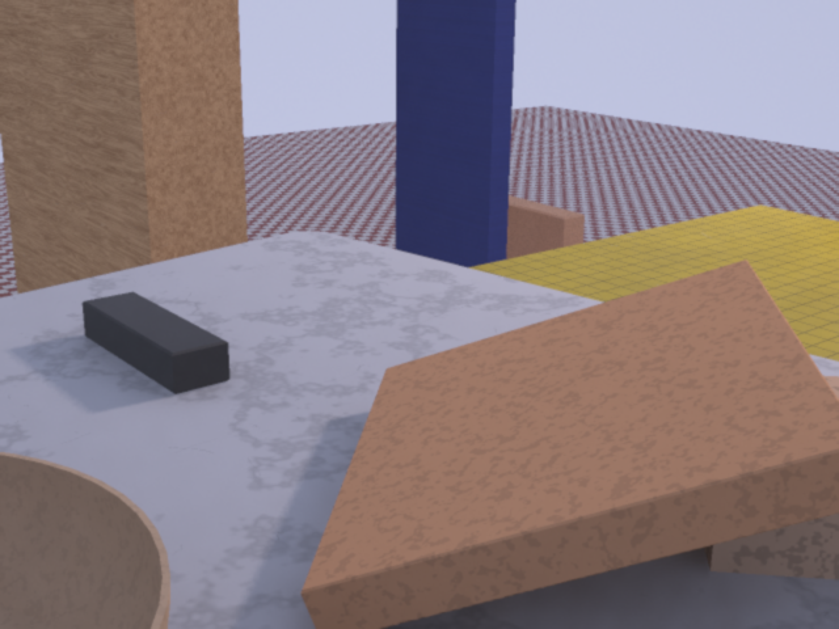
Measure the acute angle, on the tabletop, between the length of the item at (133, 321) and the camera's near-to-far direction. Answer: 40°.
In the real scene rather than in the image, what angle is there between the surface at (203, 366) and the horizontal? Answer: 90°.
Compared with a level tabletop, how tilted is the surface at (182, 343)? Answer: 1°.
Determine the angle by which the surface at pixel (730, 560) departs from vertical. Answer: 0°.
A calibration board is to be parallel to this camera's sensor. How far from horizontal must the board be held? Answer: 72°.
